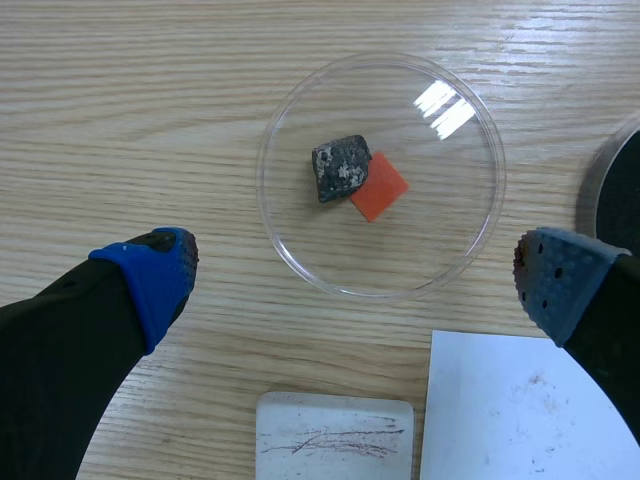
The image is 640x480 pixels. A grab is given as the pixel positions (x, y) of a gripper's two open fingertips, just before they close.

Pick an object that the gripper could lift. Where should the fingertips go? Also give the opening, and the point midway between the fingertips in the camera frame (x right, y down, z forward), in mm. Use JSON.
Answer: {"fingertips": [[288, 195], [399, 147]], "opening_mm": 47, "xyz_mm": [8, -29, 153]}

